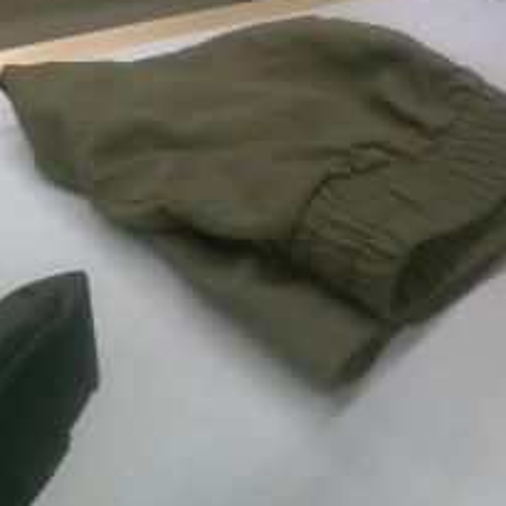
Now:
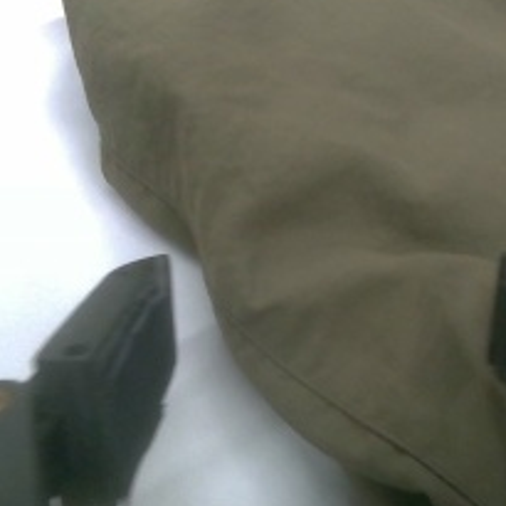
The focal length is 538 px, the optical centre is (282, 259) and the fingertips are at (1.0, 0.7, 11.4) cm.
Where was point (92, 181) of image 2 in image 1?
[31, 177]
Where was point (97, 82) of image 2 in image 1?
[24, 125]
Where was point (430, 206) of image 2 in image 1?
[188, 136]
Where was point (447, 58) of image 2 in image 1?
[208, 90]
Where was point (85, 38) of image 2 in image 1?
[19, 107]
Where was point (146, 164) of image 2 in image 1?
[53, 150]
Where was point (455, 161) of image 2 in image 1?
[206, 122]
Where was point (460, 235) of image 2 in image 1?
[201, 146]
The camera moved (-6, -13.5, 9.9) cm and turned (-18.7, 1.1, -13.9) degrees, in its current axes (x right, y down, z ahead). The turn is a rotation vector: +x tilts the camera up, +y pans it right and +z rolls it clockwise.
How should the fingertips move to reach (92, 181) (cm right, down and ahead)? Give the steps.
Match in image 1: (31, 177)
Lens distortion: small
Corrected for the turn = (31, 177) rotated by (18.7, -1.1, 13.9) degrees = (38, -92)
Disparity in y = -92 - 181 = -273 px
Pixels from centre = -92 - 259 = -351 px
Depth = (focal length * move down - pixels from centre * move ahead) / disparity = (538 * (-13.5) - (-351) * 9.9) / (-273) = (-7263 - (-3474.9)) / (-273) = -3788.1 / (-273) = 13.9 cm
Right of the camera = (x - centre x) * depth / focal length = (92 - 282) * 13.9 / 538 = -4.9 cm
Down from the camera = (y - centre y) * depth / focal length = (181 - 259) * 13.9 / 538 = -2.0 cm
Offset = (right, down, depth) - fingertips = (-4.9, -2.0, 13.9) - (1.0, 0.7, 11.4) = (-5.9, -2.7, 2.5) cm
If I closed now, would that point be between the fingertips? no
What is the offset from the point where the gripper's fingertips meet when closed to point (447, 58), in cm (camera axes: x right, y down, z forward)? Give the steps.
Match in image 1: (208, 90)
Lens distortion: small
Corrected for the turn = (208, 90) rotated by (18.7, -1.1, 13.9) degrees = (258, -151)
Disparity in y = -151 - 58 = -209 px
Pixels from centre = -151 - 259 = -410 px
Depth = (focal length * move down - pixels from centre * move ahead) / disparity = (538 * (-13.5) - (-410) * 9.9) / (-209) = (-7263 - (-4059)) / (-209) = -3204 / (-209) = 15.3 cm
Right of the camera = (x - centre x) * depth / focal length = (447 - 282) * 15.3 / 538 = 4.7 cm
Down from the camera = (y - centre y) * depth / focal length = (58 - 259) * 15.3 / 538 = -5.7 cm
Offset = (right, down, depth) - fingertips = (4.7, -5.7, 15.3) - (1.0, 0.7, 11.4) = (3.7, -6.4, 3.9) cm
If I closed now, would that point be between the fingertips? no
